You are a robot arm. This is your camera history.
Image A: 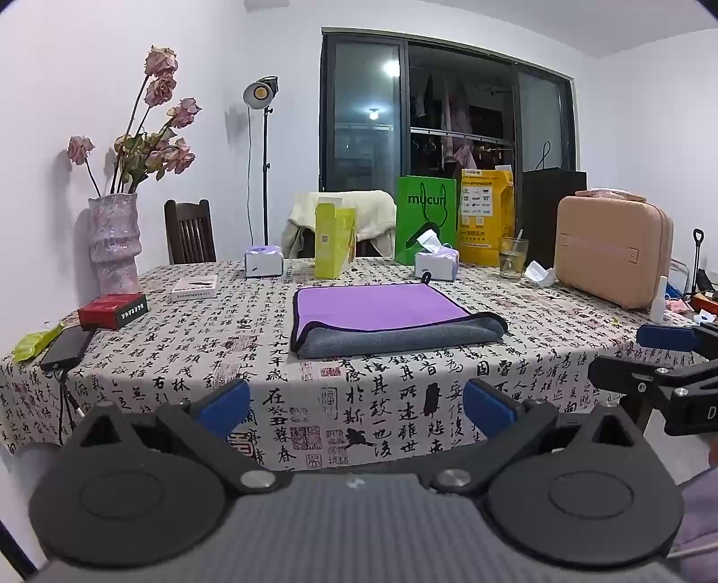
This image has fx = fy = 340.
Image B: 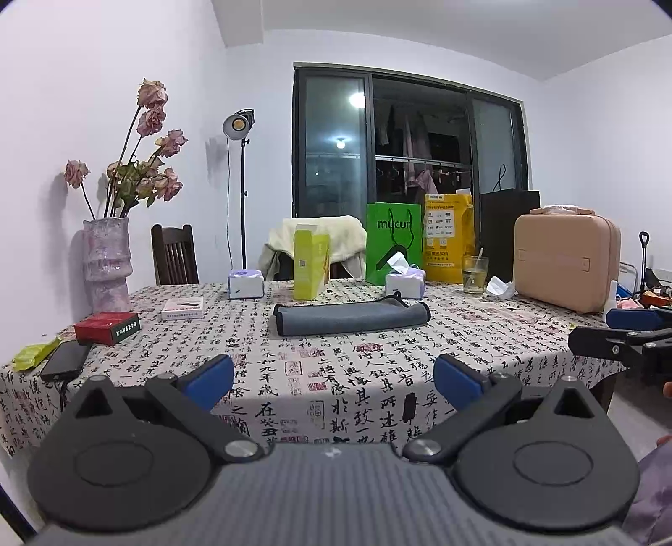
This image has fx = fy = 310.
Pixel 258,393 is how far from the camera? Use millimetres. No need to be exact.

347

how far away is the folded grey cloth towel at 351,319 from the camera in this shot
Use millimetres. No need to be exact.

565

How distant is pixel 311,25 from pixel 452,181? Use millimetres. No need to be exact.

2279

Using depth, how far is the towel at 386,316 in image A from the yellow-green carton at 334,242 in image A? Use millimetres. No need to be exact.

307

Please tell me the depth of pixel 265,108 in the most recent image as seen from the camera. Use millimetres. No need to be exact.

2190

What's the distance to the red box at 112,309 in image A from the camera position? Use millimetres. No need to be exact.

456

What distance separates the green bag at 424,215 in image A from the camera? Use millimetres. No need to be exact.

970

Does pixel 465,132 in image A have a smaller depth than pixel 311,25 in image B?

No

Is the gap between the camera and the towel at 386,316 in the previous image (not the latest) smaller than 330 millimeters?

No

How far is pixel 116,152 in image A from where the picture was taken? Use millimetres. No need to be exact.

660

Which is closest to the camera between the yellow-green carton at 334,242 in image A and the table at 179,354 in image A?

table

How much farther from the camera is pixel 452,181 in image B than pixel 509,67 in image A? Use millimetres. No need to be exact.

1044

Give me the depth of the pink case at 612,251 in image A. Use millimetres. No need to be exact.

572

